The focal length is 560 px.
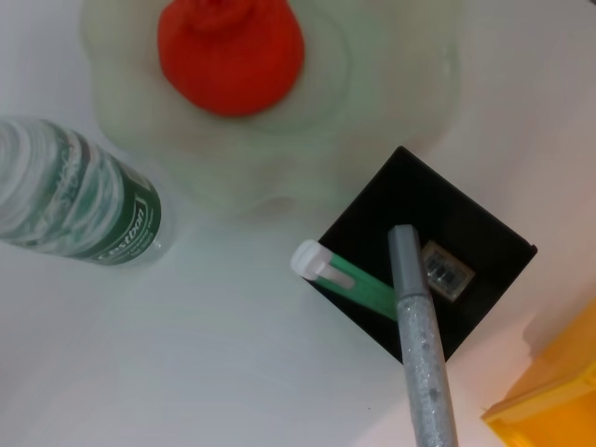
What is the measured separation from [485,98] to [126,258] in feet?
0.78

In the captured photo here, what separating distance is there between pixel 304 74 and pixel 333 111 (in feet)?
0.10

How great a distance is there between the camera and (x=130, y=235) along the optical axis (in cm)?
30.0

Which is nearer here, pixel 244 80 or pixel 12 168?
pixel 12 168

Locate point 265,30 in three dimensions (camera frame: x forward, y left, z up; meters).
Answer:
(0.318, 0.022, 0.109)

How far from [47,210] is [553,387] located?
219mm

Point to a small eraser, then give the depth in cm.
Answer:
(446, 270), 32.3 cm

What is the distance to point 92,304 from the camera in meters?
0.36

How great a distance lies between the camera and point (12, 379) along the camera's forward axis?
35.3 cm

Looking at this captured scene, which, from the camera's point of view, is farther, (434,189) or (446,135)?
(446,135)

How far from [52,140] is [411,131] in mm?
208

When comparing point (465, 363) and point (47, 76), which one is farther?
point (47, 76)

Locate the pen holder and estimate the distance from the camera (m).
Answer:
(484,298), 0.248 m

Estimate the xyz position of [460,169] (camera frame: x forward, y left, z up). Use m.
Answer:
(0.347, -0.096, 0.034)

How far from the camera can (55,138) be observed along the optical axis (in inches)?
9.34

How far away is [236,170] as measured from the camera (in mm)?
360

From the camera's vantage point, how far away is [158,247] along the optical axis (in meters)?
0.34

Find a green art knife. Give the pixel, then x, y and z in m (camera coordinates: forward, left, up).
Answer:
[358, 278], at (0.255, -0.025, -0.024)

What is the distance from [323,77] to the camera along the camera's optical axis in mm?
362

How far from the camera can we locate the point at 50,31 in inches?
15.44

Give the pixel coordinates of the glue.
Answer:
[419,345]
